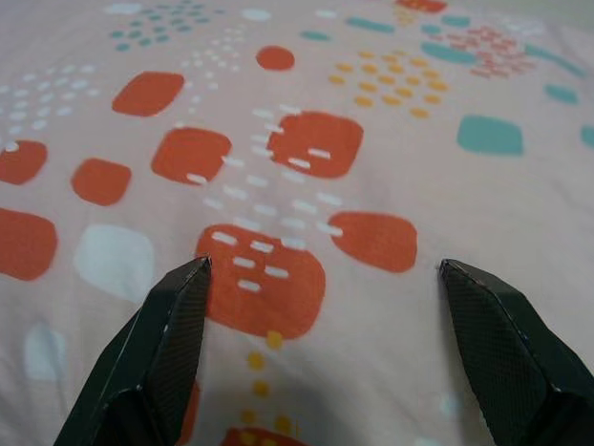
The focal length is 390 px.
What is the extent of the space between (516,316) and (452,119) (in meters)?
0.102

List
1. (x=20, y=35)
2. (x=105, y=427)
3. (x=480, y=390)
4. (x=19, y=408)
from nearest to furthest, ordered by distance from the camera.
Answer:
(x=105, y=427) < (x=480, y=390) < (x=19, y=408) < (x=20, y=35)

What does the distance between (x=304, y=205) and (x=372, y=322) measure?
0.044m

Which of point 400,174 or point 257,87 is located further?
point 257,87

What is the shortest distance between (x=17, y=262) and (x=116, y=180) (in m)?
0.042

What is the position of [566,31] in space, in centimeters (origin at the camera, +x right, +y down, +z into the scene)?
(17.7, -12.5, 25.6)

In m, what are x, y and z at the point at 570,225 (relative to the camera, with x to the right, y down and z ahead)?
(0.089, 0.001, 0.127)

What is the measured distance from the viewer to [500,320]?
0.080 meters

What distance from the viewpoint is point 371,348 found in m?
0.107

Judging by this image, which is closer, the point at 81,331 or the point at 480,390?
the point at 480,390

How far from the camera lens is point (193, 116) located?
0.158 m

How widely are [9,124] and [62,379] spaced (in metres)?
0.114

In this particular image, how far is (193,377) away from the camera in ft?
0.291

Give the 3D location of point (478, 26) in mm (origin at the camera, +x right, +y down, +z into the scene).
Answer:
(108, -117, 231)

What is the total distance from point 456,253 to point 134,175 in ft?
0.375

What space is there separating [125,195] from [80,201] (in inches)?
0.65

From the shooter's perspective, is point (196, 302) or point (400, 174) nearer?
point (196, 302)

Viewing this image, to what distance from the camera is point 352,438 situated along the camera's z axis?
10.0 centimetres

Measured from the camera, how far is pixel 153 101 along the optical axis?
0.543 feet

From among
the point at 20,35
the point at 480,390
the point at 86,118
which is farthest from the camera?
the point at 20,35

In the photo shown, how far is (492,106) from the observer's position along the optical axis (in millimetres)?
165

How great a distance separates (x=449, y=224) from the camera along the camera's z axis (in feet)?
0.414

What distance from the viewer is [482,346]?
8.7 centimetres
